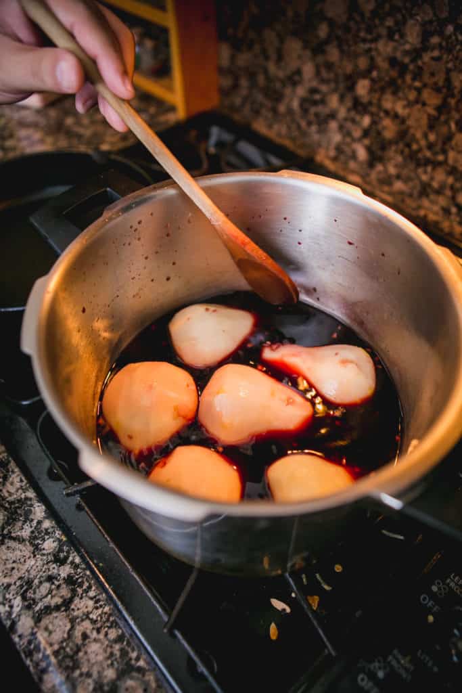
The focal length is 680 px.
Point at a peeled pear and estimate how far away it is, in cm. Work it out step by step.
Pixel: (249, 406)
Opposite edges: (201, 402), (312, 411)
Apparent span = sqrt((312 - 201)**2 + (411 - 402)**2) = 111 px
True span ~ 8.3 cm
Distance = focal length * true span / apparent span = 680 * 8.3 / 111 = 50.8 cm
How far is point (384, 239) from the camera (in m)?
0.52
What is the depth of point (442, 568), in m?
0.45
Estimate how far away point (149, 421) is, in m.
0.49
